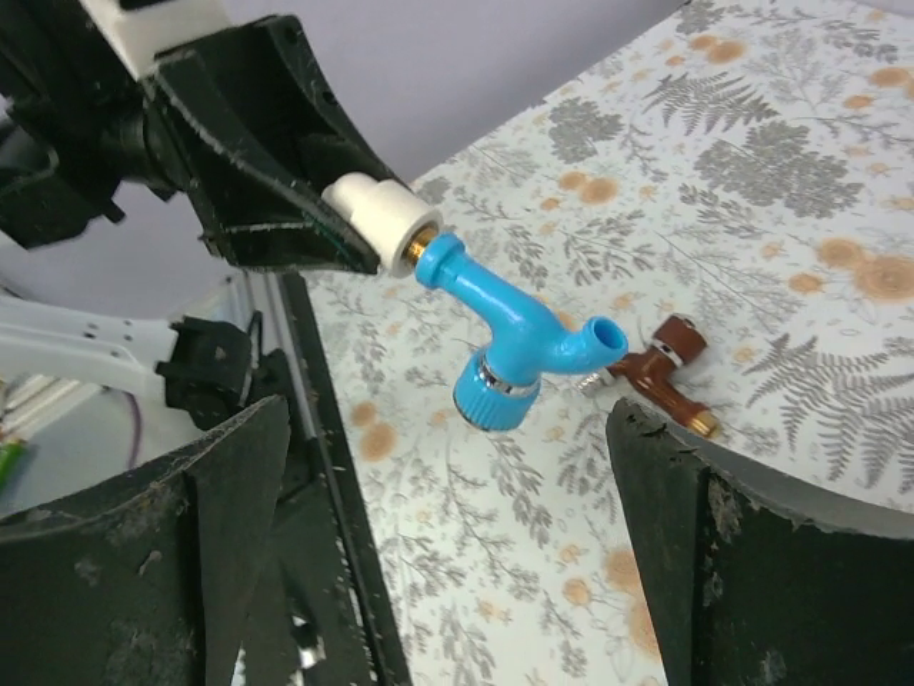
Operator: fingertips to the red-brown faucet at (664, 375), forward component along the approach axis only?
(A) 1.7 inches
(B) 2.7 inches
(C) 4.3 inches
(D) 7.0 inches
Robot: (D) 7.0 inches
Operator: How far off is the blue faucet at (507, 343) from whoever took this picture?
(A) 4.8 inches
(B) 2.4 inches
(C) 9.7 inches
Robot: (C) 9.7 inches
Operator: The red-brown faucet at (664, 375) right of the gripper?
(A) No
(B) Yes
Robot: (B) Yes
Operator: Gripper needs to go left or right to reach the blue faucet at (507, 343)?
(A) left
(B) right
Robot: (B) right
